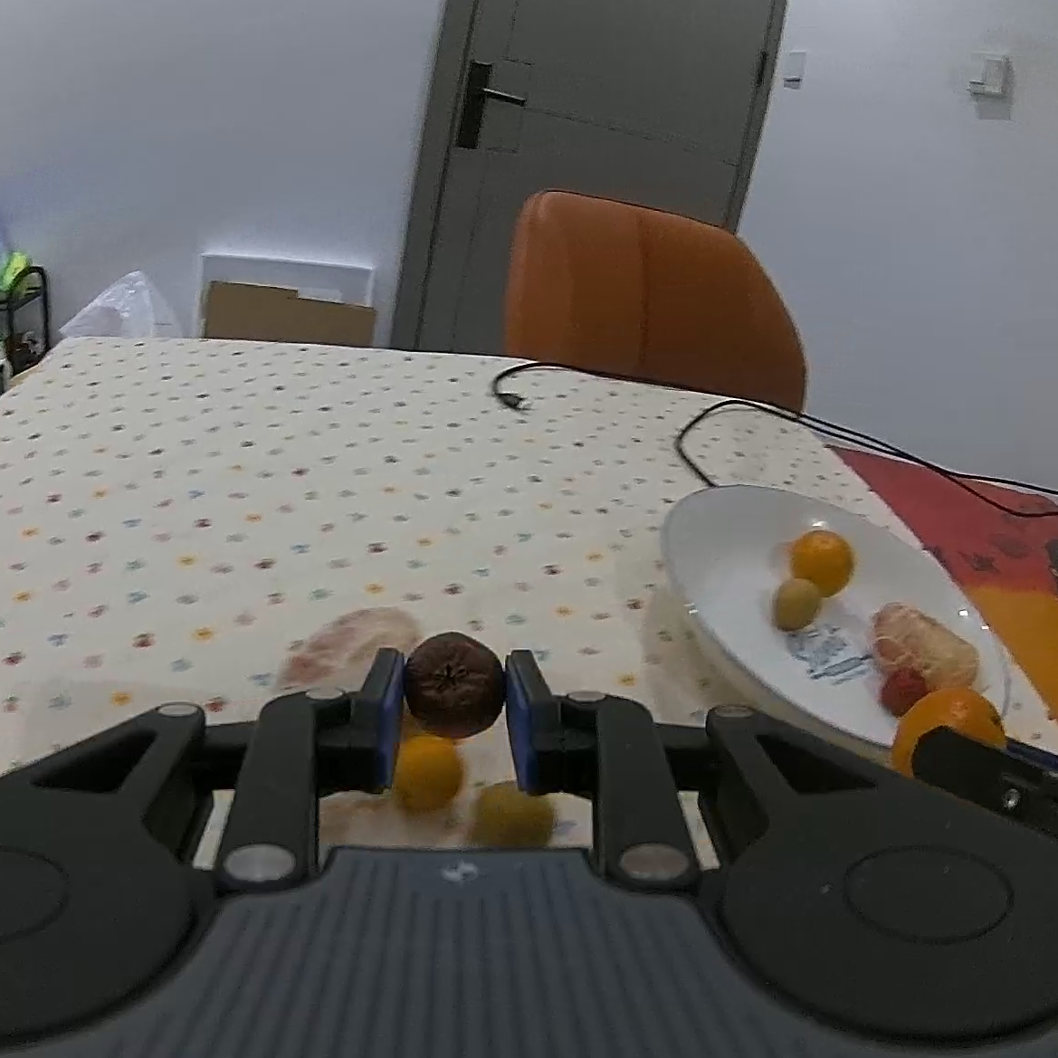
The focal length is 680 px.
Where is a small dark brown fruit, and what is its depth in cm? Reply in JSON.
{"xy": [452, 676], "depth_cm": 13.2}
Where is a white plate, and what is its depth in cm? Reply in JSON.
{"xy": [729, 537], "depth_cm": 34.8}
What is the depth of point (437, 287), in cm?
167.6
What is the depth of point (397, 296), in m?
1.67
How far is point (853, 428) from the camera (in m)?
1.18
